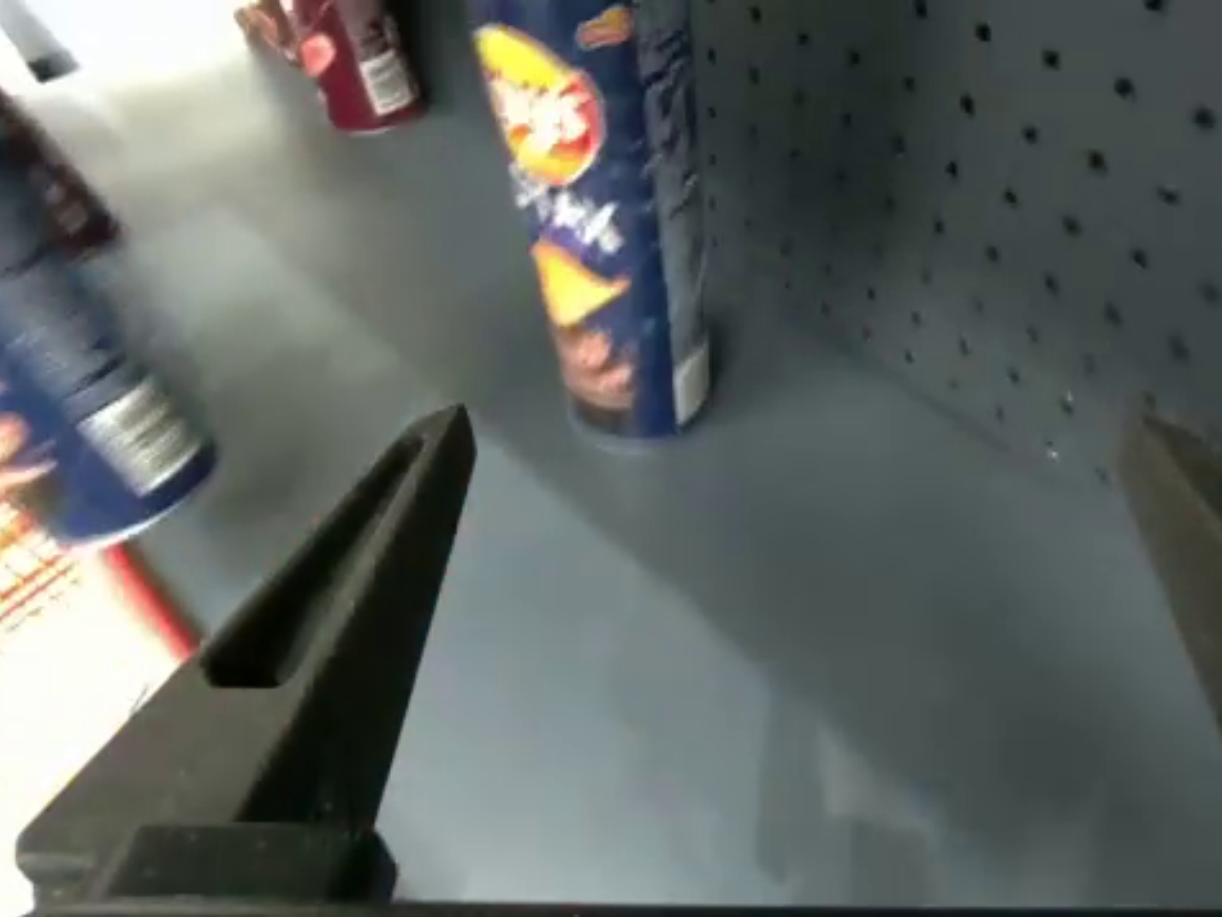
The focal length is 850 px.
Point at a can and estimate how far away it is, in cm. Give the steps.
Position in the image: (352, 60)
Edges: (312, 75), (399, 43)
Span in the image = √((399 - 312)² + (75 - 43)²) = 93 px
Real span ≈ 6.0 cm
Depth = focal length × real span / span in the image = 850 × 6.0 / 93 = 54.8 cm
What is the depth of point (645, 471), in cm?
39.2
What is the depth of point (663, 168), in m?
0.289
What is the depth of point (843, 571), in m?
0.361
